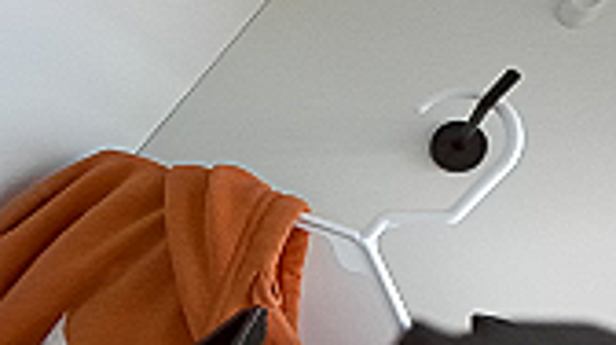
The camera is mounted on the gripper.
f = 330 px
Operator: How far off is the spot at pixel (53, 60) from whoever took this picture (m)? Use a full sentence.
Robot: The spot at pixel (53, 60) appears at a camera distance of 0.255 m.
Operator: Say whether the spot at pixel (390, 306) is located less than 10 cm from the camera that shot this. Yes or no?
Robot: No
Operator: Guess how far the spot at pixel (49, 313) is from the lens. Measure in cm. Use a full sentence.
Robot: The camera sees the spot at pixel (49, 313) at a depth of 22.2 cm.
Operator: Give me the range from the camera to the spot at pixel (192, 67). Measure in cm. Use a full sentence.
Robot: The spot at pixel (192, 67) lies at roughly 36.1 cm from the camera.
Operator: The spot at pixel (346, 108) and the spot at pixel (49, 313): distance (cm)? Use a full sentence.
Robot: Between the spot at pixel (346, 108) and the spot at pixel (49, 313), the distance is 29.4 cm.
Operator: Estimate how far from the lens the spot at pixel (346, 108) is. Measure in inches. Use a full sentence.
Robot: The spot at pixel (346, 108) sits 13.2 in from the camera.
